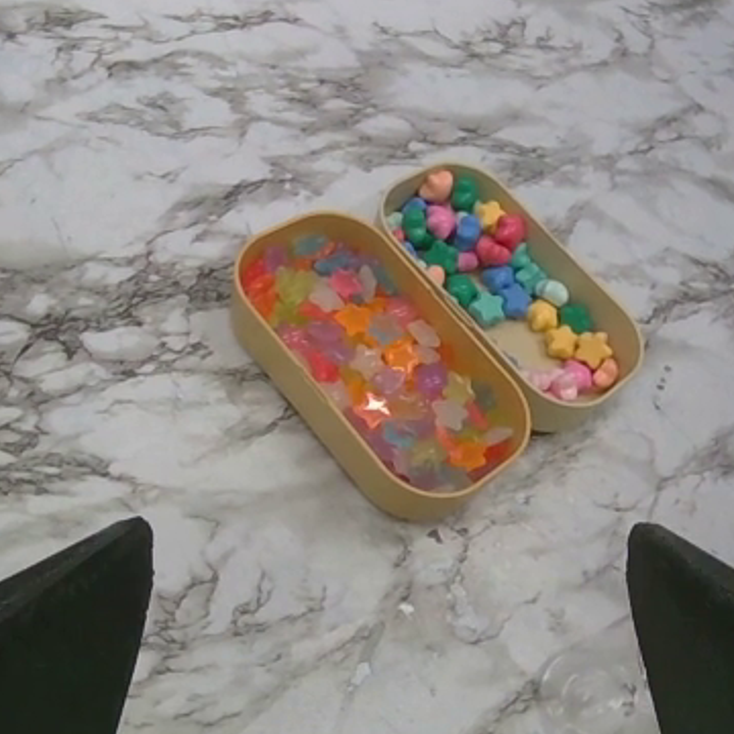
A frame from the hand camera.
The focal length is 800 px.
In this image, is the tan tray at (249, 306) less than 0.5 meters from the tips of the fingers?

Yes.

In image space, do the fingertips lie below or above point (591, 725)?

Above.

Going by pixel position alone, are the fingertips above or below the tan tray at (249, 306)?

Below.

